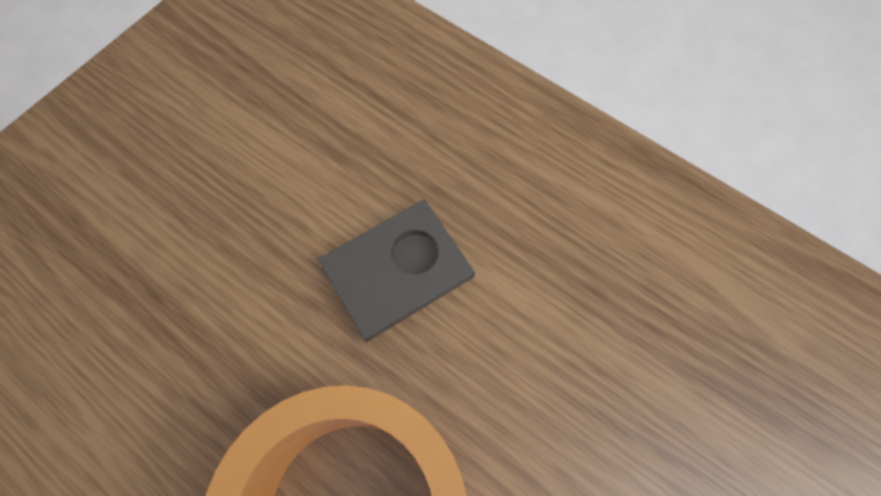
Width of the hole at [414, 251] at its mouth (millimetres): 25
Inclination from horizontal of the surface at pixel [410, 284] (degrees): 0
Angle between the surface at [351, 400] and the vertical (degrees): 90
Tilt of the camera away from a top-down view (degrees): 22
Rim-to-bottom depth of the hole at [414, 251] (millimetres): 7
